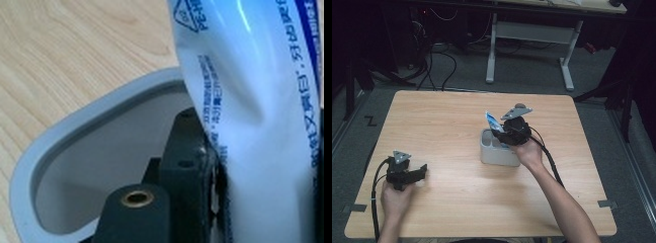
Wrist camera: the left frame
Seen from the camera, which is farther off, pixel 195,222 or the pale grey open container @ 38,170?
Options: pixel 195,222 | the pale grey open container @ 38,170
Answer:
the pale grey open container @ 38,170
Camera-to-pixel 13,22 range?
Options: 46.0 cm | 22.0 cm | 31.8 cm
Answer:
31.8 cm
For this image, is pixel 43,29 less than 76 cm away from the camera?
Options: No | Yes
Answer:
Yes
Which is farther out, pixel 292,159 or pixel 104,0?
Options: pixel 104,0 | pixel 292,159
Answer:
pixel 104,0
Seen from the camera, which is farther off, pixel 181,209 or pixel 102,24?
Options: pixel 181,209 | pixel 102,24
Answer:
pixel 102,24
What distance is there between pixel 195,222 and the pale grey open container @ 38,170?
Options: 4.1 cm | 6.2 cm
Answer:
6.2 cm
Checking: how far is pixel 292,159 from pixel 43,29?
Options: 13.5 cm | 3.3 cm | 27.3 cm | 6.7 cm
Answer:
27.3 cm
